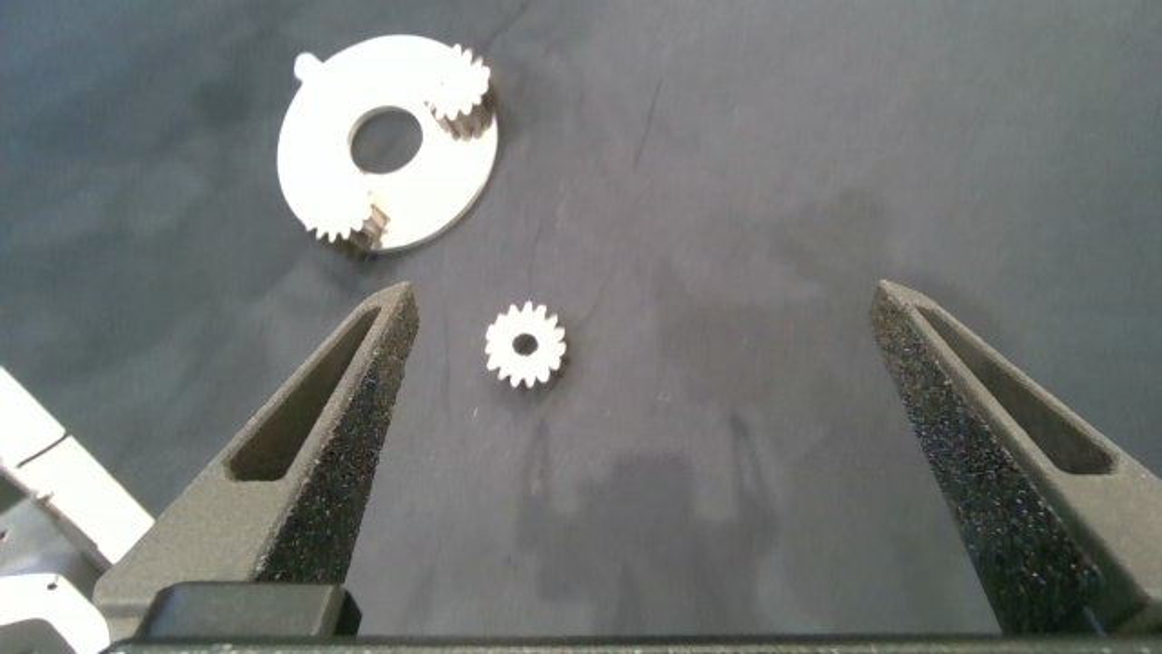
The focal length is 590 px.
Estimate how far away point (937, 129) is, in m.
0.328
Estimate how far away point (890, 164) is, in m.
0.327
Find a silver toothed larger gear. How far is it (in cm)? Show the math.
Location: (527, 335)
Endpoints: (526, 302), (526, 386)
Size in pixels = 386 - 302 = 84 px
True size ≈ 4.3 cm
Depth = focal length · true size / size in pixels = 590 · 4.3 / 84 = 30.2 cm
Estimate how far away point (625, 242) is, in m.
0.334
